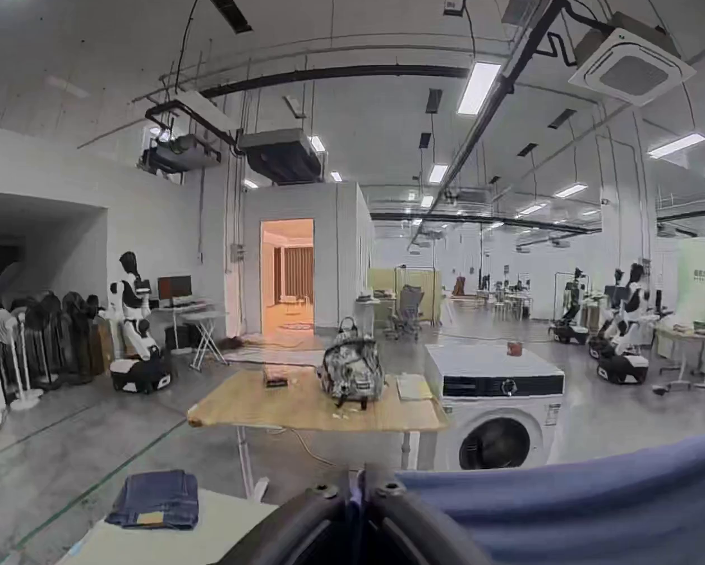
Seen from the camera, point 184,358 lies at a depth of four hundred forty-seven centimetres.
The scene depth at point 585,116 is five hundred fifty centimetres.
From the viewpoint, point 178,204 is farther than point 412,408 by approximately four hundred thirty-four centimetres.
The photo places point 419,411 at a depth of one hundred fourteen centimetres.
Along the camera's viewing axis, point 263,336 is six hundred centimetres out.
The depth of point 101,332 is three hundred fifty-nine centimetres.
